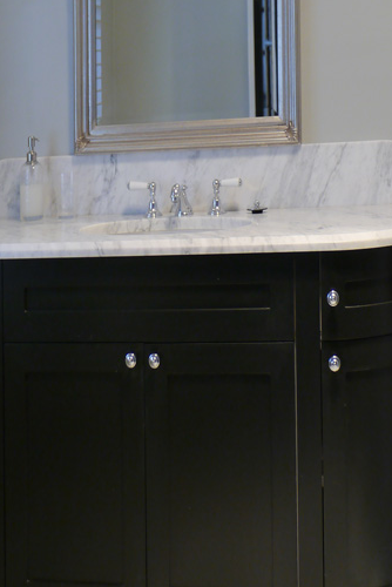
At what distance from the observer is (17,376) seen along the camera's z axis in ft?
5.68

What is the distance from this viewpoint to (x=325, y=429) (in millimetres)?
1641

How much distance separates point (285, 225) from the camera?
175cm

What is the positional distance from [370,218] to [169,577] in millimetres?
863

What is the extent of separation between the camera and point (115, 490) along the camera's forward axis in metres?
1.72

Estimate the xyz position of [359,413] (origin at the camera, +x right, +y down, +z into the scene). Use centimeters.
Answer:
(33, 24, 165)

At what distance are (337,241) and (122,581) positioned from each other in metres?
0.83

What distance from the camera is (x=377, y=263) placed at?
161 centimetres

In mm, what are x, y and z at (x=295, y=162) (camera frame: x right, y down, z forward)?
(263, -347, 2130)

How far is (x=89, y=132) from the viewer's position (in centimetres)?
221

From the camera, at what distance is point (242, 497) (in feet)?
5.51

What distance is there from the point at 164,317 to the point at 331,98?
83cm

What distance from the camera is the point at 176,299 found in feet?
5.42

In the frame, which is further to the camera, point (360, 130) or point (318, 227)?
point (360, 130)

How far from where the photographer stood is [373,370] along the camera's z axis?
5.40ft

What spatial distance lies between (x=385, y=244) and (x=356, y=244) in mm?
66

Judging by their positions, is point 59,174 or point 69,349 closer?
point 69,349

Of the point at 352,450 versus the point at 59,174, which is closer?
the point at 352,450

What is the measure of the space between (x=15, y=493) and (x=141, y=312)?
47 centimetres

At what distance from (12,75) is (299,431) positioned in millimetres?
1293

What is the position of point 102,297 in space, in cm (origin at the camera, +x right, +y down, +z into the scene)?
(-19, 1, 168)
